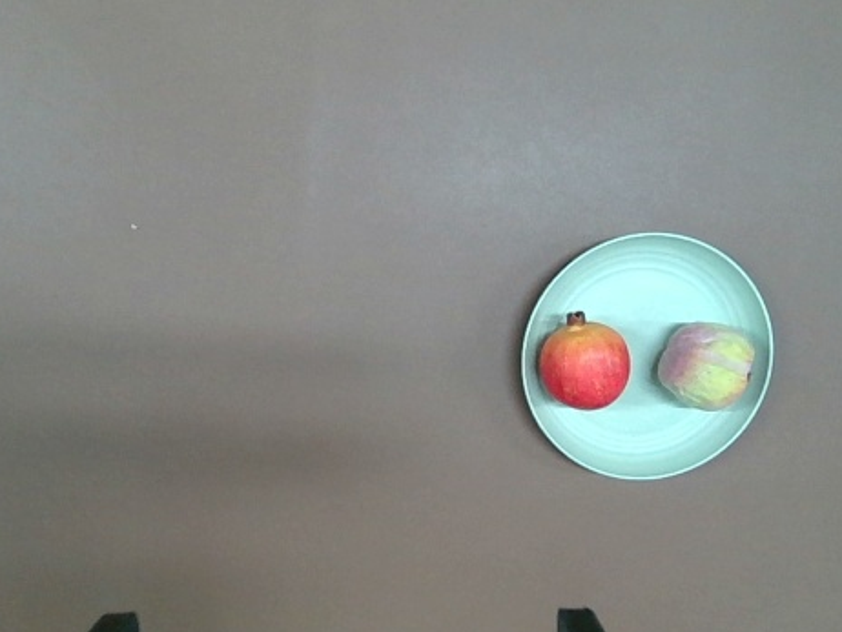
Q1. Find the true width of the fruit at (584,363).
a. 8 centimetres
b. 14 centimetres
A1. a. 8 centimetres

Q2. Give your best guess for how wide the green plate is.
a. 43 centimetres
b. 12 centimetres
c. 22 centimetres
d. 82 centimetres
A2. c. 22 centimetres

